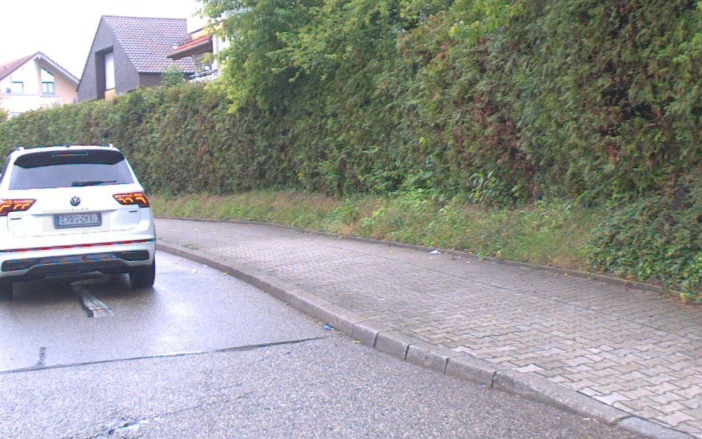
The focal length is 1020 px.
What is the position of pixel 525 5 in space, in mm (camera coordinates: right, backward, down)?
(1883, -10831, -2199)

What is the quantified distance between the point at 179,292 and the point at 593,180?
4.87 meters

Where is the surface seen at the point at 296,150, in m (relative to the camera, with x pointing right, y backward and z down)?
(-1.10, -20.55, -1.31)

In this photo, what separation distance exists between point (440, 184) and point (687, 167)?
609 centimetres

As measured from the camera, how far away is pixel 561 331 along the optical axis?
7.53 m

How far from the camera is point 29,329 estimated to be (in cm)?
986

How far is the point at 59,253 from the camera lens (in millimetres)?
10814

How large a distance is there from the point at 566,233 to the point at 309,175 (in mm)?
10262

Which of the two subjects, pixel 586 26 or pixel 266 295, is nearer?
pixel 586 26

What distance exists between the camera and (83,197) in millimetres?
10955

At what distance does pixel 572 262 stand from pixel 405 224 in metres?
4.86

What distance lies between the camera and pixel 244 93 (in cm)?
2157

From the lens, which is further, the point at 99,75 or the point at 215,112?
the point at 99,75

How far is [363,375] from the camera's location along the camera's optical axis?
277 inches

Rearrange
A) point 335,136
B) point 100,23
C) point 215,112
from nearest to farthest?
1. point 335,136
2. point 215,112
3. point 100,23

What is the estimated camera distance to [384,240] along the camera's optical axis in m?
14.8

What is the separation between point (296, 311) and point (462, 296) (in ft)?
5.44

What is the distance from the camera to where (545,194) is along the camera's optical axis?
1220cm

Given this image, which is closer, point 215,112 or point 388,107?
point 388,107

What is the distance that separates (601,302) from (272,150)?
13.9m

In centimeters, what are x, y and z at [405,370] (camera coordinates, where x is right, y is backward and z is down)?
(38, -707, 99)

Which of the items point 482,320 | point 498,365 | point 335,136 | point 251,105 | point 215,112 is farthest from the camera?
point 215,112

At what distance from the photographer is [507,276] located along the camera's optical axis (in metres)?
10.4
